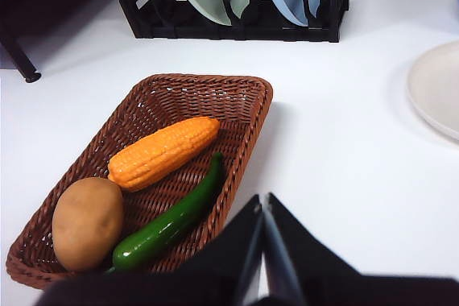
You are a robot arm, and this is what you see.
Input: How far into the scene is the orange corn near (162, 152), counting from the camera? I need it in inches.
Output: 15.8in.
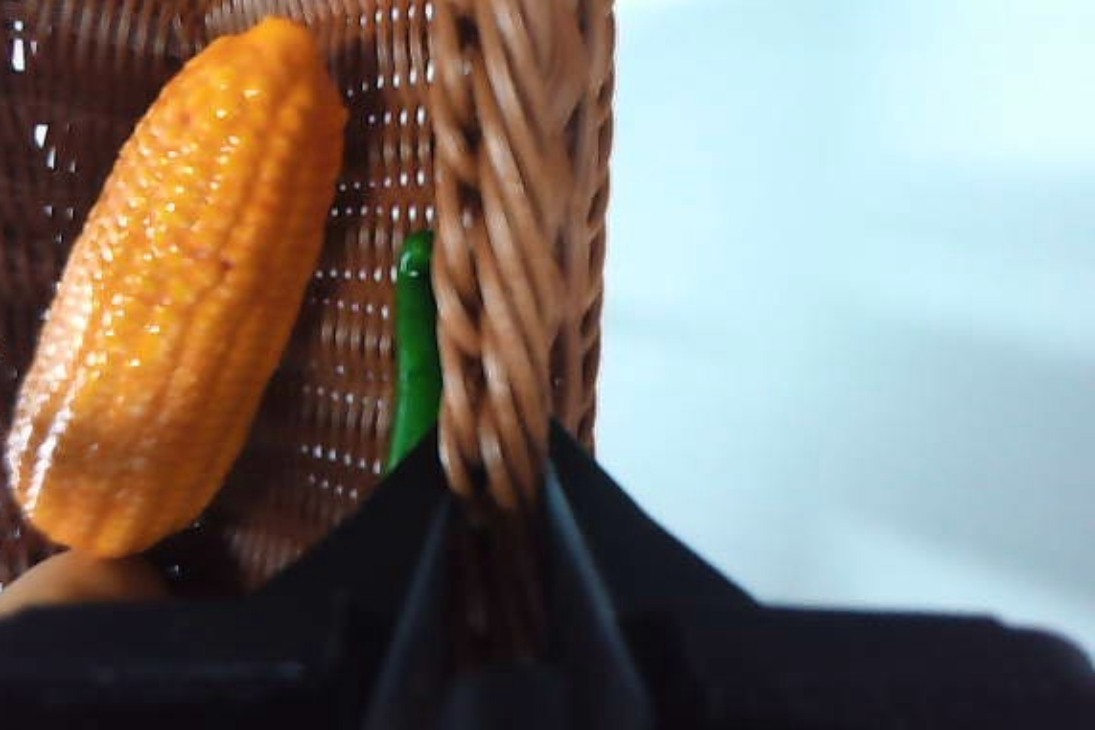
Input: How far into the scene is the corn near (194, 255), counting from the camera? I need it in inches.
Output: 7.1in.
